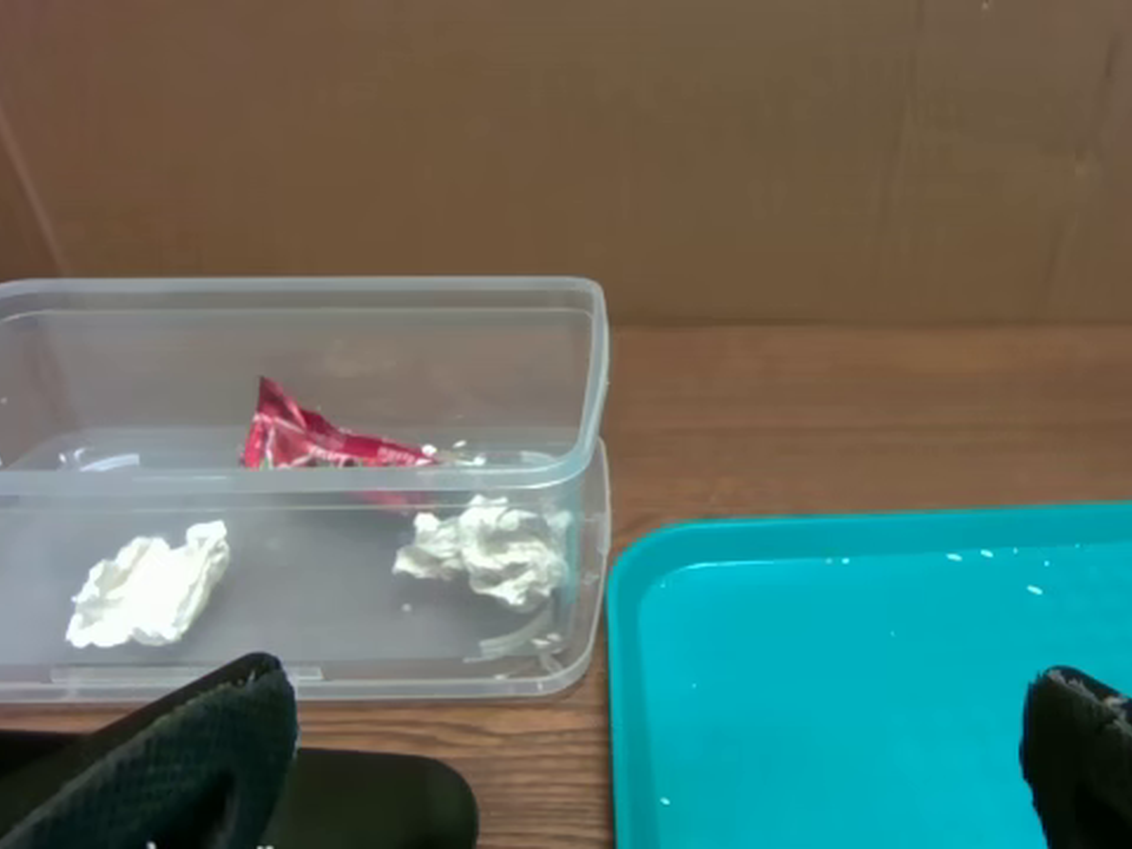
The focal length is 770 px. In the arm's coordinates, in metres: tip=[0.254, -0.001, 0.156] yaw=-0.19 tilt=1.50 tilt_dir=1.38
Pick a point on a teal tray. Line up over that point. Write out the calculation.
Teal tray: at (831, 645)
Spot straight below the gripper: below the image
Offset right in the image ≈ 0.076 m
Offset up in the image ≈ 0.168 m
Image right, in the arm's axes = (cos(yaw), sin(yaw)) = (cos(-0.19), sin(-0.19)) = (0.982, -0.189)
Image up, in the arm's axes = (-sin(yaw), cos(yaw)) = (0.189, 0.982)
Move = offset right × image right + offset up × image up = 0.076 × (0.982, -0.189) + 0.168 × (0.189, 0.982) = (0.106, 0.151) m
Goal = tip + move = (0.254, -0.001) + (0.106, 0.151) = (0.360, 0.150) m
Distance to move = √(0.106² + 0.151²) = 0.184 m
Lined up to begin with (within 0.02 m)? 0.184 ≥ 0.02, so no
